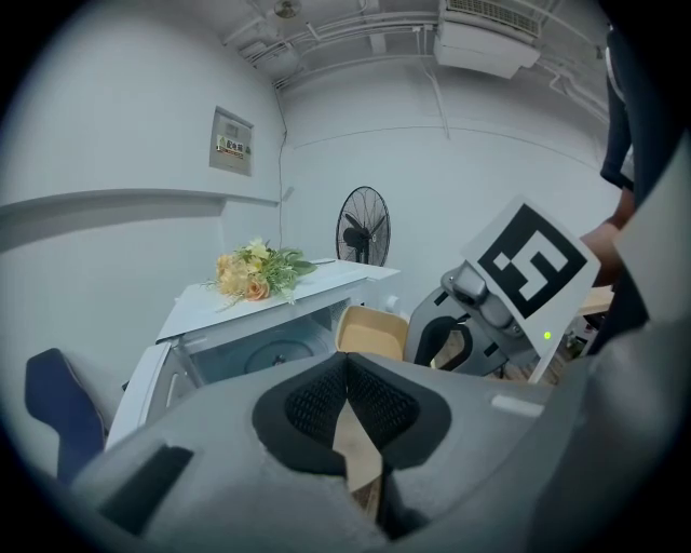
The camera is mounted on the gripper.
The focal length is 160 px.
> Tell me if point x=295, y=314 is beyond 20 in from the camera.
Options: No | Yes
No
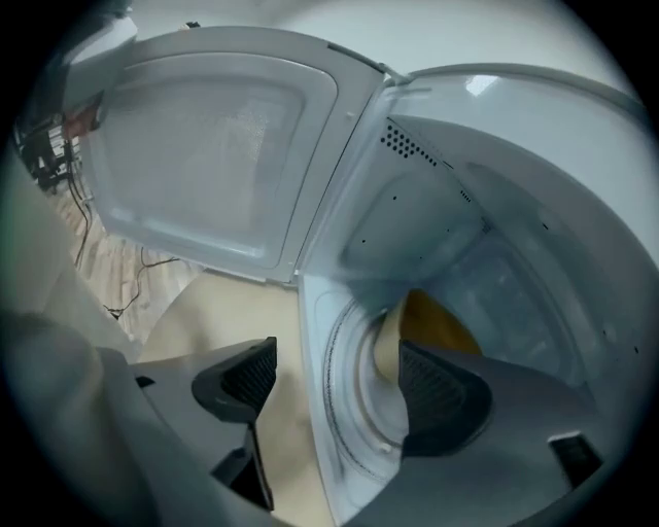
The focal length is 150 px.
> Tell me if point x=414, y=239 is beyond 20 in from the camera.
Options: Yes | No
No
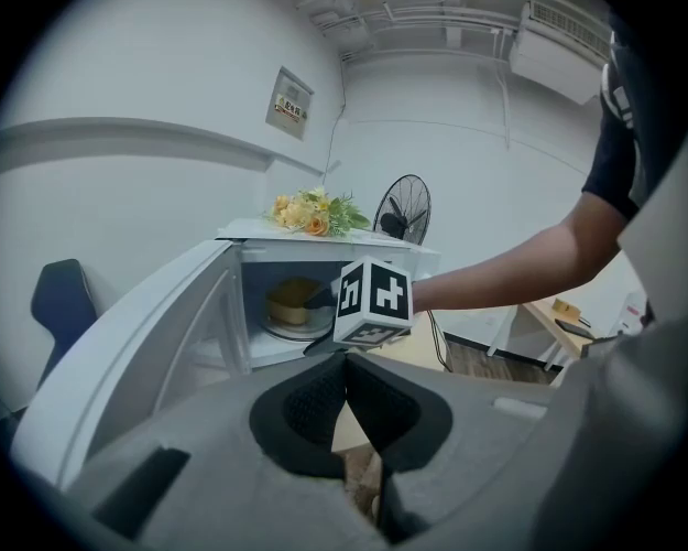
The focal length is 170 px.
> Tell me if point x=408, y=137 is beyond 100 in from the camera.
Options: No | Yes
No
